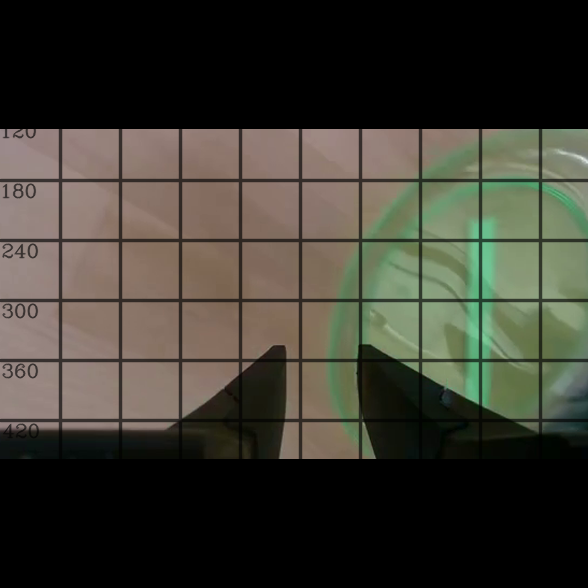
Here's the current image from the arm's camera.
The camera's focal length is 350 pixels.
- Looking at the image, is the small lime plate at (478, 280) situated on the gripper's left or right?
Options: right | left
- right
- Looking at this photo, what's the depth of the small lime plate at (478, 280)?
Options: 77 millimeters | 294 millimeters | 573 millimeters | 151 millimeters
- 151 millimeters
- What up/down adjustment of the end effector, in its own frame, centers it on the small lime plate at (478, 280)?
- 10 millimeters up
